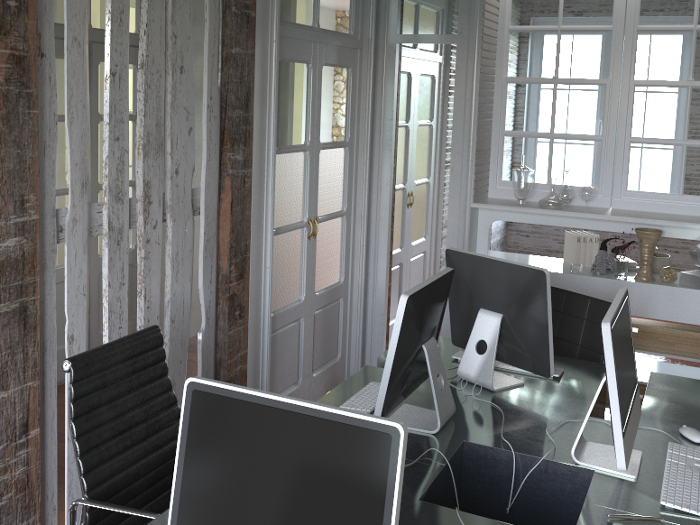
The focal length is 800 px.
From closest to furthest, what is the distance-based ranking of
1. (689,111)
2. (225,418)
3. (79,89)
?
(225,418), (79,89), (689,111)

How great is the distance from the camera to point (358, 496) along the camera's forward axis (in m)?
1.52

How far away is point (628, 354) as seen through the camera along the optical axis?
251 centimetres

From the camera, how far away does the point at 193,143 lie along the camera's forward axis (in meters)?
3.26

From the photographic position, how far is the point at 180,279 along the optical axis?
3.31 meters

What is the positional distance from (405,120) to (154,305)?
9.41 feet

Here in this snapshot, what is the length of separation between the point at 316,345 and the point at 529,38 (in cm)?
223

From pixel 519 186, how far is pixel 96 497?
3.11 meters

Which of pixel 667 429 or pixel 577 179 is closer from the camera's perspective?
pixel 667 429

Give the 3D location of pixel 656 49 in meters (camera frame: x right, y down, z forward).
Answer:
(1.74, -1.21, 4.47)

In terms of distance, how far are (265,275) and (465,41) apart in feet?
6.09

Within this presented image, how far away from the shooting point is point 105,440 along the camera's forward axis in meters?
2.41

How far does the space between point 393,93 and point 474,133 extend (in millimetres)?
560

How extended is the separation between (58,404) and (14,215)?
98.1 inches

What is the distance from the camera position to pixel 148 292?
3.12 metres

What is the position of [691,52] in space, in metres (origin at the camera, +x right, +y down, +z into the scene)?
(1.90, -1.17, 4.40)

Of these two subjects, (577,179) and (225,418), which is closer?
(225,418)

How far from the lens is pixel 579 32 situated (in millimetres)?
4622

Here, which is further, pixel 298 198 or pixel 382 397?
pixel 298 198

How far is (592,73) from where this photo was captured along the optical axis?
463 centimetres

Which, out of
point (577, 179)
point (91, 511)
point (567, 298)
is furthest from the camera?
point (577, 179)

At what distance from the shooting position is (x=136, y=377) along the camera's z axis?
8.44ft

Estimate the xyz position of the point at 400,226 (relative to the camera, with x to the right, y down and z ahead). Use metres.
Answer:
(0.35, -0.25, 5.67)
